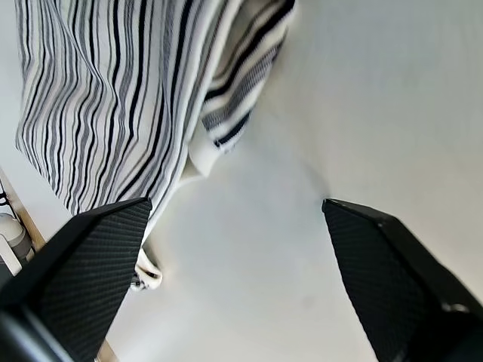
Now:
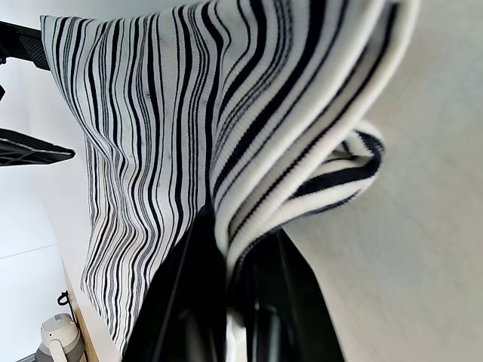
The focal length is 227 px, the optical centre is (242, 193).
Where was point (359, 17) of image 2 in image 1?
out of view
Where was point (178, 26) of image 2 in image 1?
out of view
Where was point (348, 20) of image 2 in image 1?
out of view
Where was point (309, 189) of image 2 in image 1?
moved
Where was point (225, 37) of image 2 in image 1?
out of view
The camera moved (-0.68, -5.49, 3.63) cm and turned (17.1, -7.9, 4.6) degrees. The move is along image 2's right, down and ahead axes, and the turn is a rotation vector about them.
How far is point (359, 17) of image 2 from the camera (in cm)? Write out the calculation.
In image 1: out of view, so can't triangulate
Depth ≈ 6.5 cm
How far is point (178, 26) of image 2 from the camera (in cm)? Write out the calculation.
In image 1: out of view, so can't triangulate
Depth ≈ 9.8 cm
